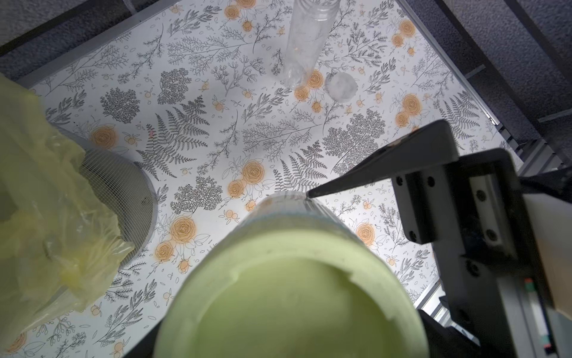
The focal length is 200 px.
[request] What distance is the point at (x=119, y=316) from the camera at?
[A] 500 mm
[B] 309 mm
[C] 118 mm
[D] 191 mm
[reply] B
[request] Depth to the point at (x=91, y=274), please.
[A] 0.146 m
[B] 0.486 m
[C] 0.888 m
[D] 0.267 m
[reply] A
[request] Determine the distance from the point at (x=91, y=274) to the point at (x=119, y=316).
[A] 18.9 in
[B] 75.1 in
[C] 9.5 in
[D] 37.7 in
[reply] C
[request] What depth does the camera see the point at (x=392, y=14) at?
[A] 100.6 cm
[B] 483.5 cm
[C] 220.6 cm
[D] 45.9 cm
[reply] D
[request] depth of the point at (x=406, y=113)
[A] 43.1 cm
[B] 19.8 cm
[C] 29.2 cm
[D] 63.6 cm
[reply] A
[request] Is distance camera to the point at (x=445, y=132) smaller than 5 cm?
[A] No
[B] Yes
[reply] A
